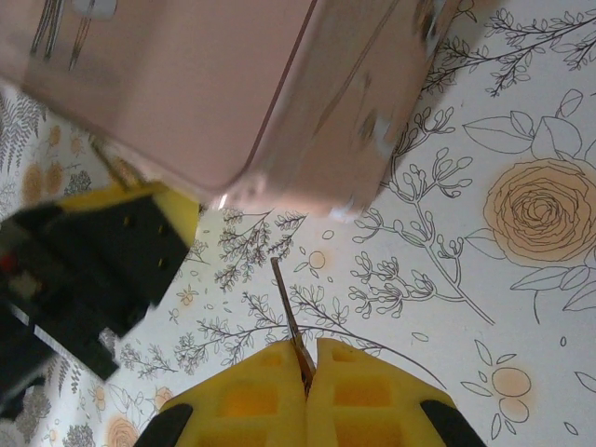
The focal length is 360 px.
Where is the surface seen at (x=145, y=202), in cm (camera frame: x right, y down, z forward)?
(-7.4, -1.0, 17.4)

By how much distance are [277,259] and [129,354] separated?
0.14 metres

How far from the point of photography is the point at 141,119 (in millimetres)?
113

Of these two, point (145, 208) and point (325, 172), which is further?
point (145, 208)

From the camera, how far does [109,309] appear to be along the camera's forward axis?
0.17 meters

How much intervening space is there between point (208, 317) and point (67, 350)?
0.08 m

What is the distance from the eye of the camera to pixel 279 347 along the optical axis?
0.09 m

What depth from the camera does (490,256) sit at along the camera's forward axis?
14.2cm

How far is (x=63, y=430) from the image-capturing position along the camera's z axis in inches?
11.49

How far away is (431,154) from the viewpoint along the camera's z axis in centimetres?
15.6

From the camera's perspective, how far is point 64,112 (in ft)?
0.42

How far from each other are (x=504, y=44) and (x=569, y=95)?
32 millimetres

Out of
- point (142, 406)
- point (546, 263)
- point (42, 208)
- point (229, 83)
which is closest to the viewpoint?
point (229, 83)

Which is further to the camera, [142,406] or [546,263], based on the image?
[142,406]

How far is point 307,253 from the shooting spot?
0.606ft

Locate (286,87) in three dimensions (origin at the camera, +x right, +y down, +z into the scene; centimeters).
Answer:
(-0.4, -3.3, 8.9)

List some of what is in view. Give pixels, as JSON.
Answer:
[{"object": "key", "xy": [288, 312]}]

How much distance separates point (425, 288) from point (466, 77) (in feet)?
0.29
